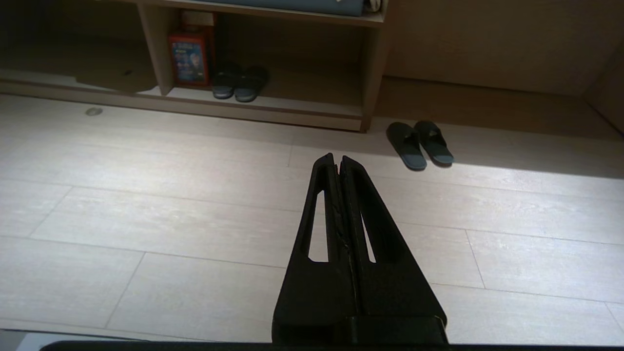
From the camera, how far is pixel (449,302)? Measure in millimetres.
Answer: 777 millimetres
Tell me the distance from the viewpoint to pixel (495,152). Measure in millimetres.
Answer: 1243 millimetres
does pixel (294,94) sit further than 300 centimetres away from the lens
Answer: no
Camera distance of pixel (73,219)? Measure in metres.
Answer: 0.871 metres
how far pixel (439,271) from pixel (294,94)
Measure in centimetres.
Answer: 86.0 centimetres
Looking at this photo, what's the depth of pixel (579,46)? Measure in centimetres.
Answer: 146.4 centimetres
